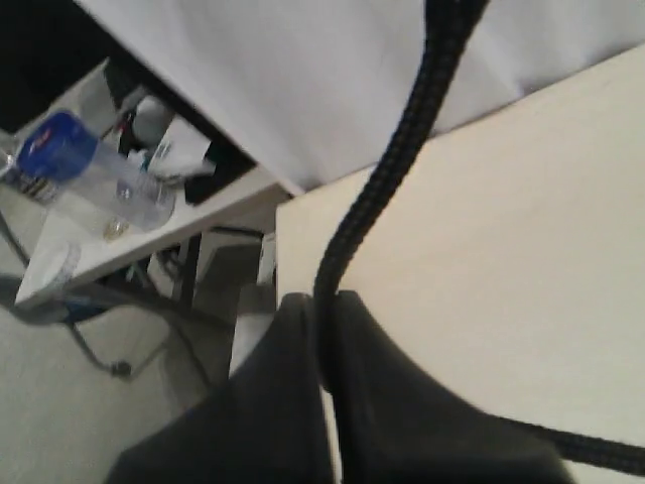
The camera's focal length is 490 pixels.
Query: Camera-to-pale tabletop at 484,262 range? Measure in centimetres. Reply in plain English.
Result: Seen from the camera, the pale tabletop at 484,262 lies at a depth of 40.4 cm.
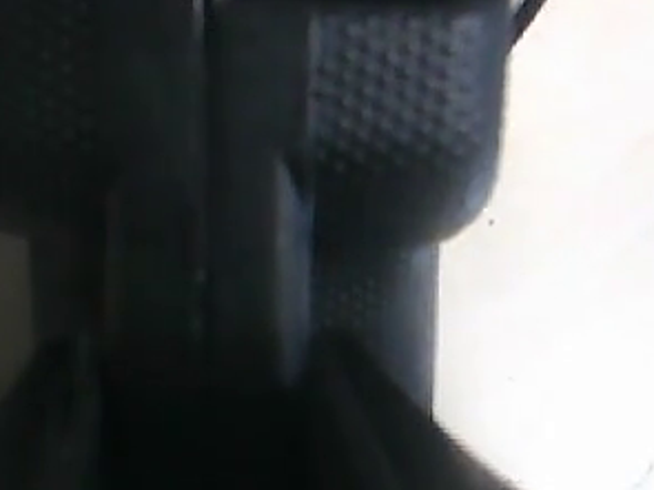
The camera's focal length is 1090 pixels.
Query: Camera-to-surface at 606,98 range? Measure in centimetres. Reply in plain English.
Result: Seen from the camera, the surface at 606,98 lies at a depth of 48.3 cm.
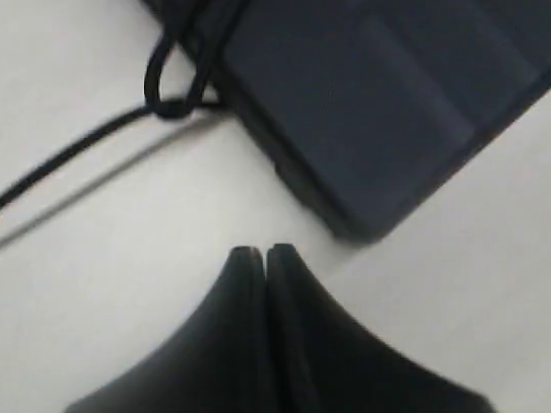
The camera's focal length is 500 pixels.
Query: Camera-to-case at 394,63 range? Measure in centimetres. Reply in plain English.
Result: Seen from the camera, the case at 394,63 lies at a depth of 23.9 cm.
